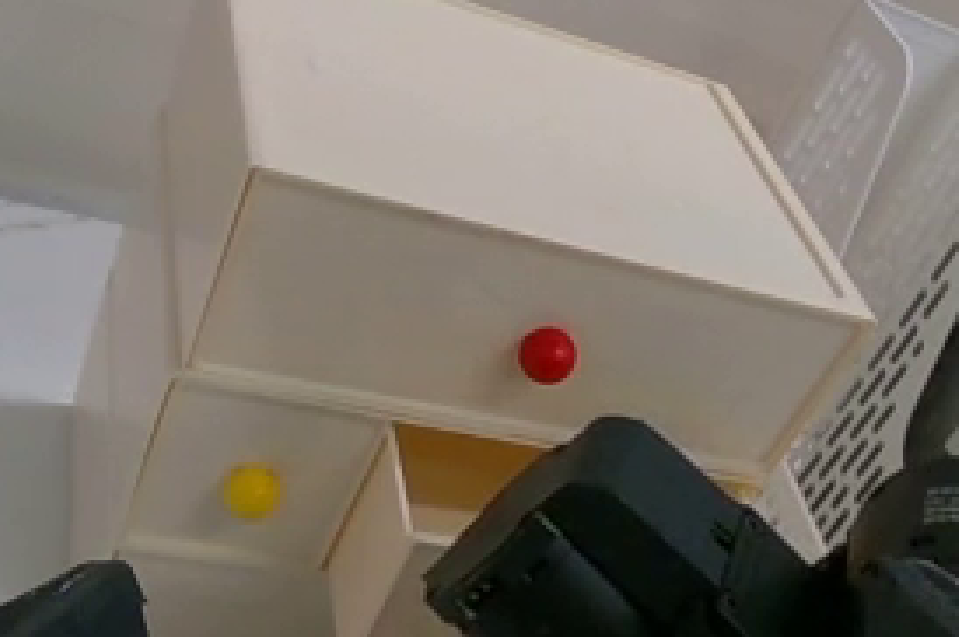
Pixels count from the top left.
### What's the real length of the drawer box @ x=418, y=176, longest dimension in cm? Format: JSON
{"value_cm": 26.4}

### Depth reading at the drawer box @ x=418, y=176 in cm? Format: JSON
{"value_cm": 42.0}

